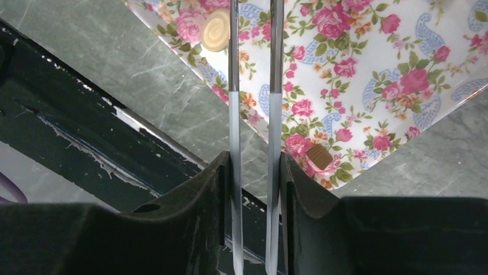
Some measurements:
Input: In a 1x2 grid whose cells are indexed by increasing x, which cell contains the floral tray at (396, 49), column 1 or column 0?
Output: column 1
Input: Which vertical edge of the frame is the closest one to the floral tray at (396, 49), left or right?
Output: right
